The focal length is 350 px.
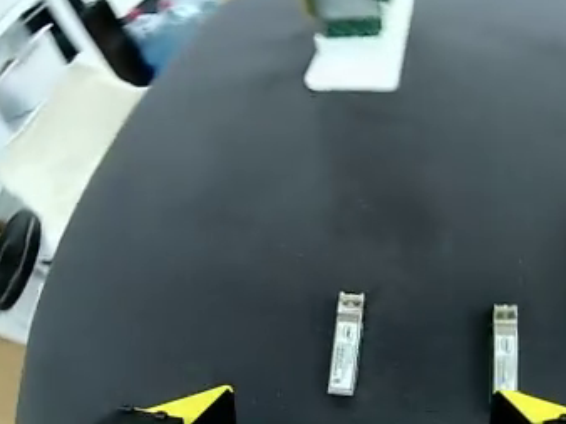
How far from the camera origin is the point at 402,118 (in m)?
0.26

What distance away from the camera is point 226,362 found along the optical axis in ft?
0.65

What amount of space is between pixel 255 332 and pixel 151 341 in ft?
0.26

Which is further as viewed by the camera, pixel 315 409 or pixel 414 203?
pixel 414 203

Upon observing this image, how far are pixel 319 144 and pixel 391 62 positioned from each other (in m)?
0.12

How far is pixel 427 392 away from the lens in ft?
0.50

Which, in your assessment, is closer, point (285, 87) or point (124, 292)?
point (124, 292)

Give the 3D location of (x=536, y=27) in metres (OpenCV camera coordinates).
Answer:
(0.272, -0.233, 0.291)

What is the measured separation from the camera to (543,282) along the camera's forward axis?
159 millimetres

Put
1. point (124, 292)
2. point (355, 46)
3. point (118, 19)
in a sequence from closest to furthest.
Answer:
1. point (124, 292)
2. point (355, 46)
3. point (118, 19)

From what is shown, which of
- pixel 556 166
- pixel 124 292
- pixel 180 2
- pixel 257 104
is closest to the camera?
pixel 556 166

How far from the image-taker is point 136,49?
5.734 ft

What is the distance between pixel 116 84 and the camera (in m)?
1.06

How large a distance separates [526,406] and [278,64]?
357mm

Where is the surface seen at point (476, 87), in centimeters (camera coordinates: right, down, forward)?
(15.8, -11.3, 25.7)

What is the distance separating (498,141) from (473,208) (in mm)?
67

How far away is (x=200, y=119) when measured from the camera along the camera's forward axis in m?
0.34

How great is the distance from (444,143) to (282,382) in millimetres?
196

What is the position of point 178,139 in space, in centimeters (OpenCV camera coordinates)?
(-10.3, -7.1, 32.9)

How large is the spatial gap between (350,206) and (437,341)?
102 mm

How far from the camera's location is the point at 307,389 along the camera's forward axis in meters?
0.17

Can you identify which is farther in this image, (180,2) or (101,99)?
(180,2)

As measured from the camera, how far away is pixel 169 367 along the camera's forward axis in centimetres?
20.7
